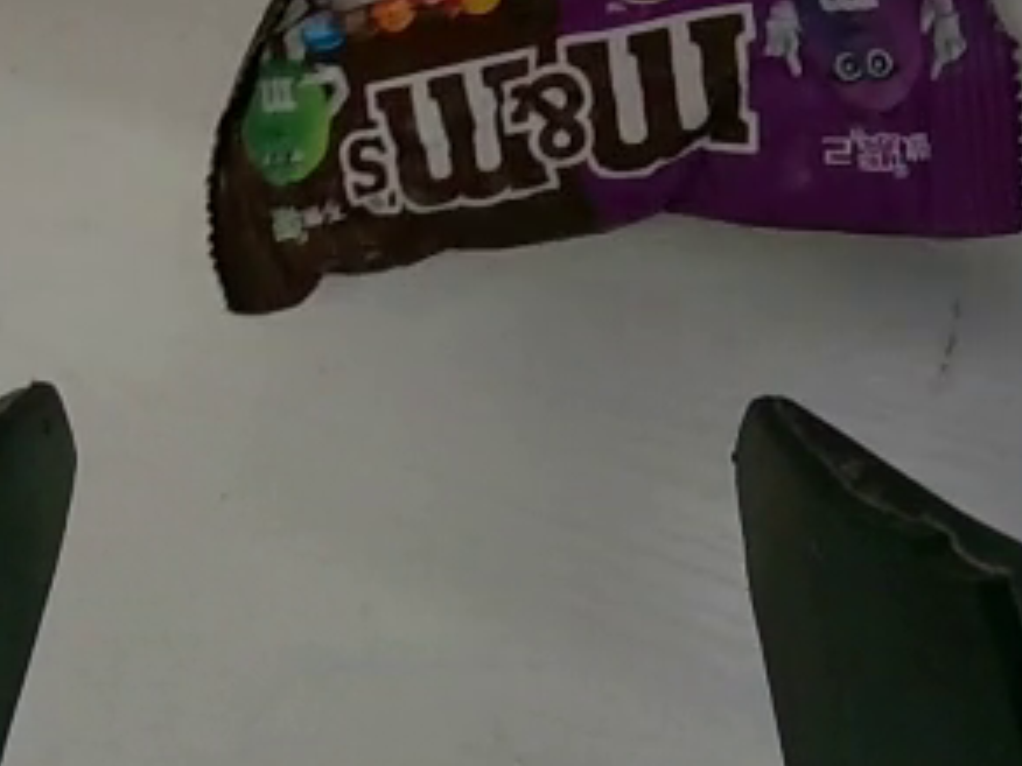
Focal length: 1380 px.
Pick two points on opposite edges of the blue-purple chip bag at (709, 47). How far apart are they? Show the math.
Physical size ≈ 12.5 cm
Edges: (231, 97), (997, 17)
Size in pixels = √((997 − 231)² + (97 − 17)²) = 770 px
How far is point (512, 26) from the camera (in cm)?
21.6
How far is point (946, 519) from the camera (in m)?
0.108
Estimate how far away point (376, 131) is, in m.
0.226
